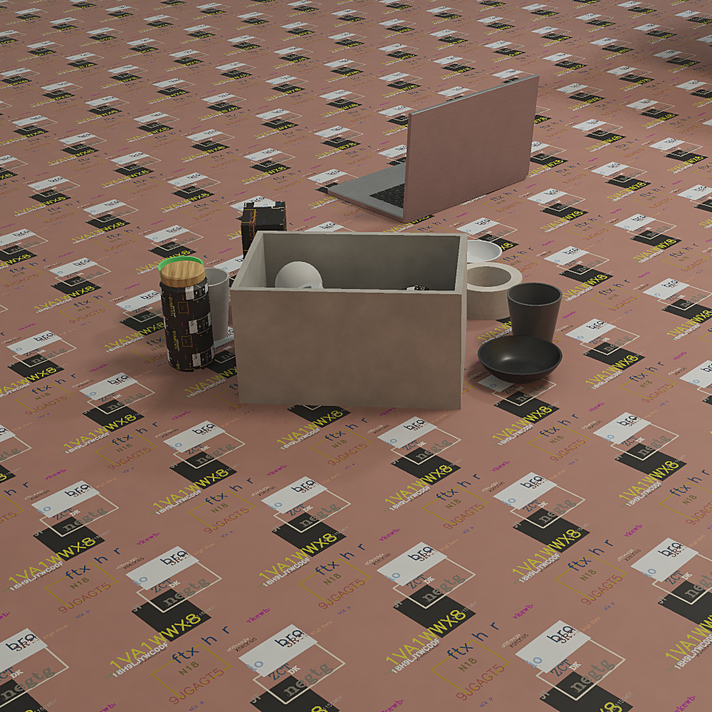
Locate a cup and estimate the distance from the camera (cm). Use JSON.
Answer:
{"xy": [534, 309], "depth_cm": 179.3}

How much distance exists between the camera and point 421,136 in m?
2.20

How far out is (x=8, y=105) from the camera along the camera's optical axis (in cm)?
301.0

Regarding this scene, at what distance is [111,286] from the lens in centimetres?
208.0

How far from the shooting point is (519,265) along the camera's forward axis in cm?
210.0

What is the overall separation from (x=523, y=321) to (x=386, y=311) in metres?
0.26

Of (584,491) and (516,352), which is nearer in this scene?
(584,491)

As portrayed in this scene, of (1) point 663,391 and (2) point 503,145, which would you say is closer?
(1) point 663,391

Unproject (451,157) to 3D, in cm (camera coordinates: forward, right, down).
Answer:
(227.9, 17.2, -35.5)

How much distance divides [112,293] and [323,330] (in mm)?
532

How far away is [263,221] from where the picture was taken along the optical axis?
187.2cm

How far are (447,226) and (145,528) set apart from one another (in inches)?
38.52

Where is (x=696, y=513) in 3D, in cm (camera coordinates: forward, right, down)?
(147.1, 39.4, 18.2)

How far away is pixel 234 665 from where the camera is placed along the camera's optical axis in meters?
1.27

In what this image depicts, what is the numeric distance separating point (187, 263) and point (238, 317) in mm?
165

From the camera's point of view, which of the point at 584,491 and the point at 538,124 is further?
the point at 538,124

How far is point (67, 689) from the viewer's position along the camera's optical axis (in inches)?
49.07

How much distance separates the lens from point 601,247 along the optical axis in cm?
215.6
